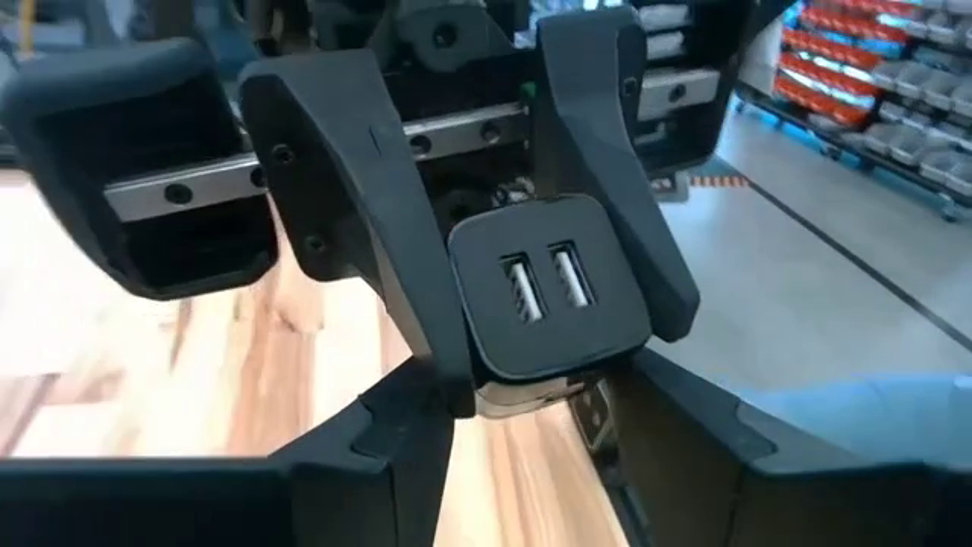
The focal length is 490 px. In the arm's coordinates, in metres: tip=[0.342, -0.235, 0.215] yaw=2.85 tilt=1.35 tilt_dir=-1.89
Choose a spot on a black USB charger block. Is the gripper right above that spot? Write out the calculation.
Black USB charger block: at (547, 304)
Going straight down, the gripper lands at: (535, 363)
Error right in the image ≈ -0.005 m (measured in the arm's xy plane; from this camera angle, the point appears right of the landing spot)
Error up in the image ≈ -0.015 m (measured in the arm's xy plane; from this camera angle, the point appears above the landing spot)
Image right, in the arm's axes = (cos(yaw), sin(yaw)) = (cos(2.85), sin(2.85)) = (-0.958, 0.287)
Image up, in the arm's axes = (-sin(yaw), cos(yaw)) = (-0.287, -0.958)
Move = error right × image right + error up × image up = -0.005 × (-0.958, 0.287) + (-0.015) × (-0.287, -0.958) = (0.009, 0.013) m
New position = tip + move = (0.342, -0.235) + (0.009, 0.013) = (0.351, -0.222) m
Length of the move = √(0.009² + 0.013²) = 0.016 m
Lined up (within 0.02 m)? 0.016 < 0.02, so yes
